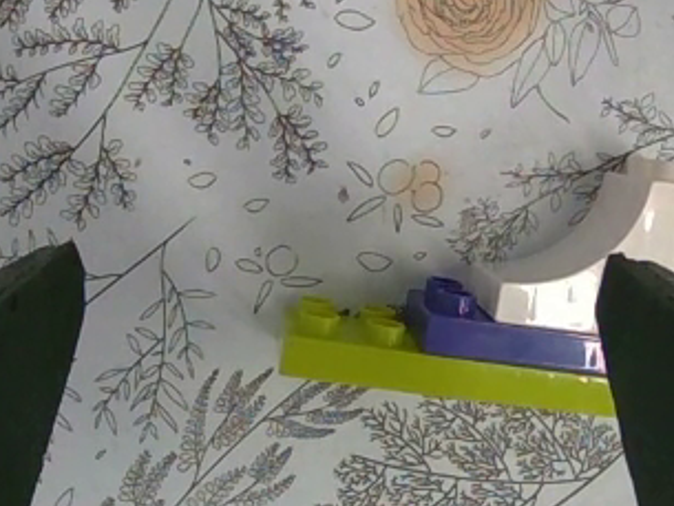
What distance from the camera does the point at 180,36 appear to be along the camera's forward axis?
0.239 m

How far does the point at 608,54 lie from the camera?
0.811 feet

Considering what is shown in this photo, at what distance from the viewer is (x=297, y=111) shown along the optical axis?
0.800ft

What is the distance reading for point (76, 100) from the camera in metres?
0.239

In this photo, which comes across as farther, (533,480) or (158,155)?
(533,480)

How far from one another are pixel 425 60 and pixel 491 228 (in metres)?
0.048

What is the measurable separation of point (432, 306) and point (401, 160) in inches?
1.60

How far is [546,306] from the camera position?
0.223 metres

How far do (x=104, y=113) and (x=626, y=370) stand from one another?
15.3 centimetres

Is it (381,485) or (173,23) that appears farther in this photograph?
(381,485)

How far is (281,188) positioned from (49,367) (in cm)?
11.2

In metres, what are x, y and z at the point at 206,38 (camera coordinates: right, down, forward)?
(-0.033, -0.055, 0.239)

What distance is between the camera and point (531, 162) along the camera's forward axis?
0.250m

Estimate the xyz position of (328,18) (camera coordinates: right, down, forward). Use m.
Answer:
(-0.002, -0.060, 0.241)

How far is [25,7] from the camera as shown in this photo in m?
0.235

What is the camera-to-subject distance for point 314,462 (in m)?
0.259

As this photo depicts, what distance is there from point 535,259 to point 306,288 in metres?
0.060

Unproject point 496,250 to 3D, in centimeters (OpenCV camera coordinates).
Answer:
(4.2, -0.1, 25.3)

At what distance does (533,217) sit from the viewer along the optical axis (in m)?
0.252

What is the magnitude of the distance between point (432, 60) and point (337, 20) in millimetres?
27
